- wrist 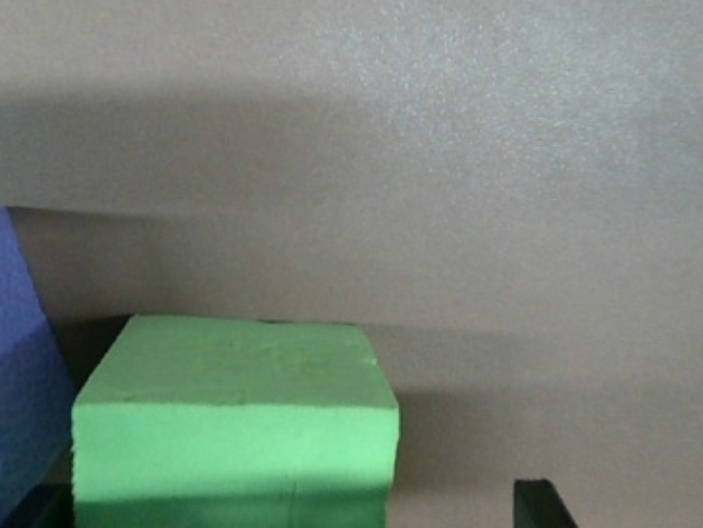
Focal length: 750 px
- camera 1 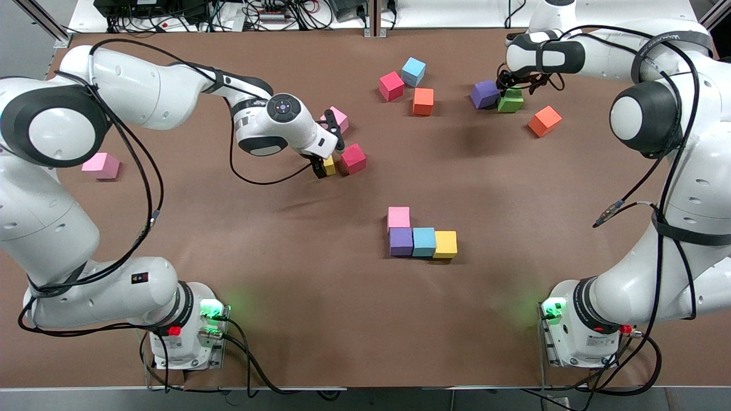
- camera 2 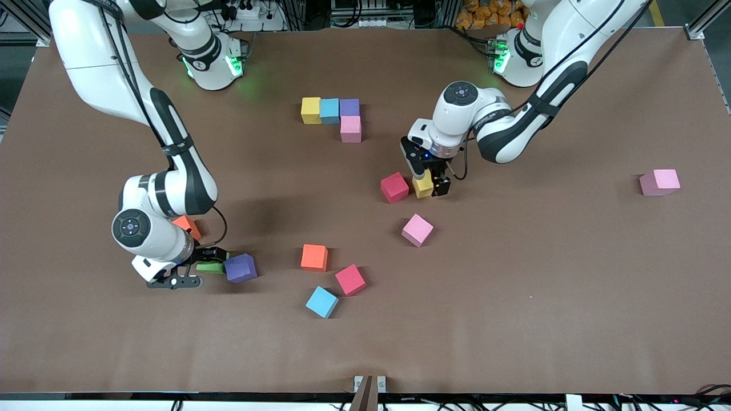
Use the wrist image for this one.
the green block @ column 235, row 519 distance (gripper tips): 29 millimeters
